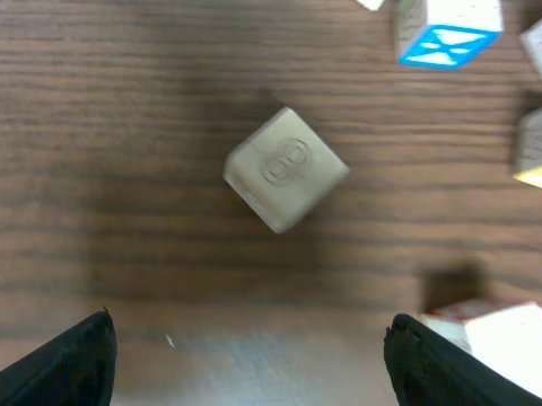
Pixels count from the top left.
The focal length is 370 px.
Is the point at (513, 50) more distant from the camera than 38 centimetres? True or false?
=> false
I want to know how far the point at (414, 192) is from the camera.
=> That's 16.7 centimetres.
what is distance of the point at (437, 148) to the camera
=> It's roughly 17.4 centimetres from the lens.
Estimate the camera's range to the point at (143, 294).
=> Approximately 13.9 centimetres.
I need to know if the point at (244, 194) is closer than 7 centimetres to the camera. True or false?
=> false
